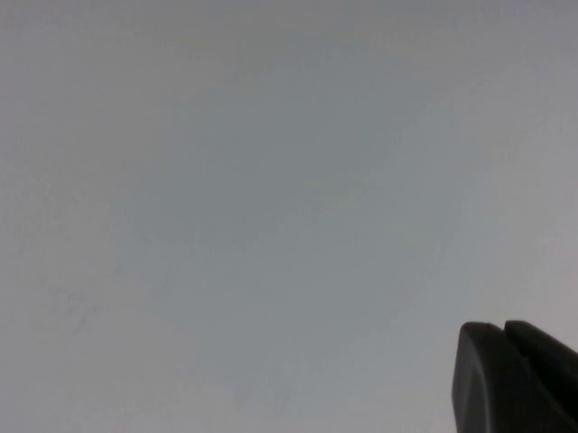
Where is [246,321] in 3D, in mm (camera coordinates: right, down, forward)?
(-49, 116, 606)

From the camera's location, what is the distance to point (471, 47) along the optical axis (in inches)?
24.09

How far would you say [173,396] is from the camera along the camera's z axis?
603 millimetres

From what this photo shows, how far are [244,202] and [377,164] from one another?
156 mm

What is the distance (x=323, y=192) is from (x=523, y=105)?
0.244m

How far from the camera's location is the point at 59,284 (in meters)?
0.603

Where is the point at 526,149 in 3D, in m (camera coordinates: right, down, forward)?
(0.266, -0.078, 0.613)

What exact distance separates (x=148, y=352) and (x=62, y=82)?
0.315m

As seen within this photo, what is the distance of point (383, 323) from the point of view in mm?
608

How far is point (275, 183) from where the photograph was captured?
0.608 m

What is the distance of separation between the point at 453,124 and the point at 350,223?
0.160 meters

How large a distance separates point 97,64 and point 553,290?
0.568m

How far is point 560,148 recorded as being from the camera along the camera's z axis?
2.012 ft

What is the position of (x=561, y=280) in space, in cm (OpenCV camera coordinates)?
(30.4, 6.9, 61.2)

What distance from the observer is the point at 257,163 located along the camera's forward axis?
607 mm

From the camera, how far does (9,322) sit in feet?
1.972

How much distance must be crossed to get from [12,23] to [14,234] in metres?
0.236

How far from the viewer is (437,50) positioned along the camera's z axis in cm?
61.1
